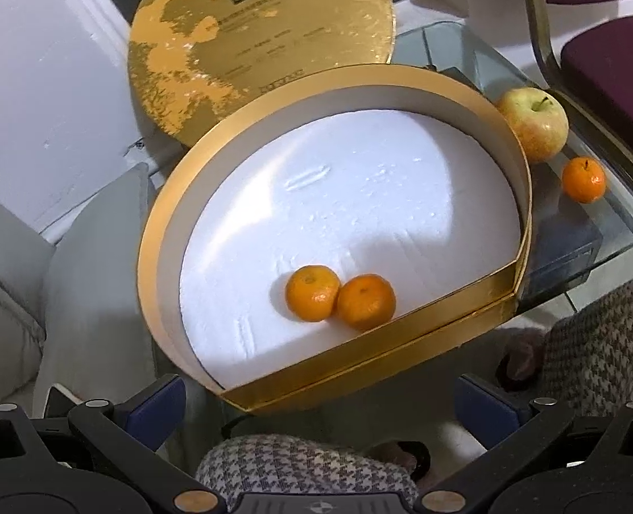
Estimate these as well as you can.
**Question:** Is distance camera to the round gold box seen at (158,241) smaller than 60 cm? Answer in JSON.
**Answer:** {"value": true}

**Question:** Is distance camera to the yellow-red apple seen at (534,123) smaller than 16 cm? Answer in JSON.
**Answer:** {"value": false}

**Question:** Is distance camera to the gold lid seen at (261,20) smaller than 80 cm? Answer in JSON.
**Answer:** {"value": true}

